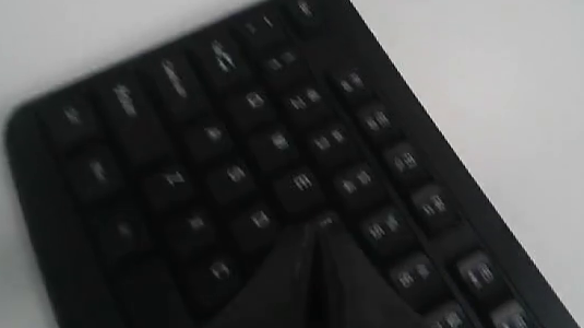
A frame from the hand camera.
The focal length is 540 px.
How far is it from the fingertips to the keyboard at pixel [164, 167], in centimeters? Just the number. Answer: 8.7
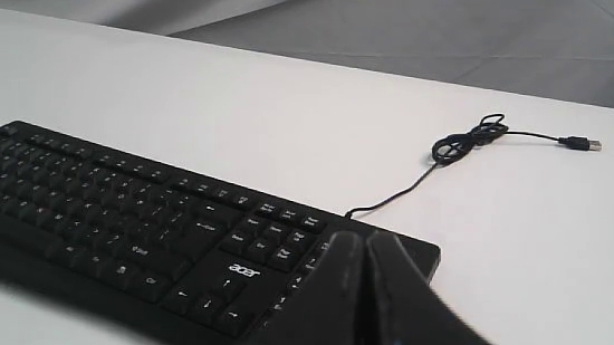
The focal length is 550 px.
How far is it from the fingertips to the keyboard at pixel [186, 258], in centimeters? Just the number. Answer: 28.4
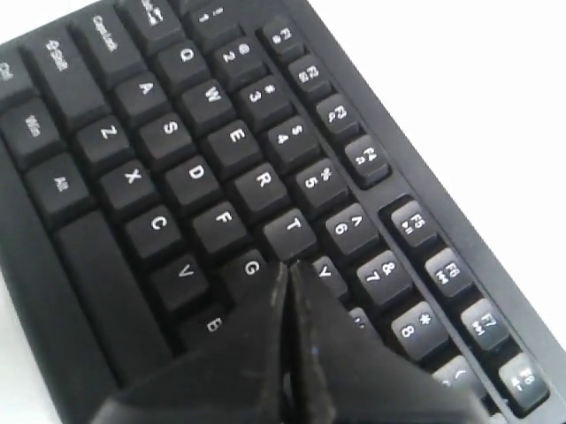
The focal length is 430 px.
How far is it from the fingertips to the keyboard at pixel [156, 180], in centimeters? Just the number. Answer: 6.7
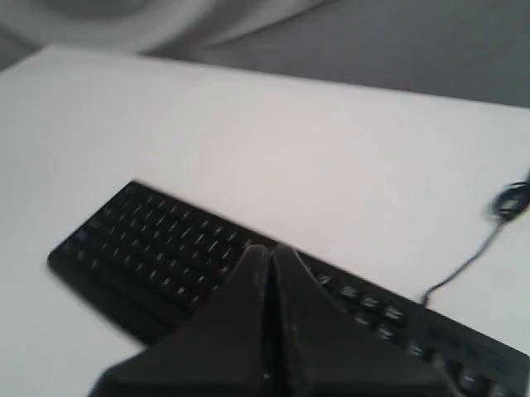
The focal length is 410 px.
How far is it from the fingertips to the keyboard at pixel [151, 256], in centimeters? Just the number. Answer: 33.1
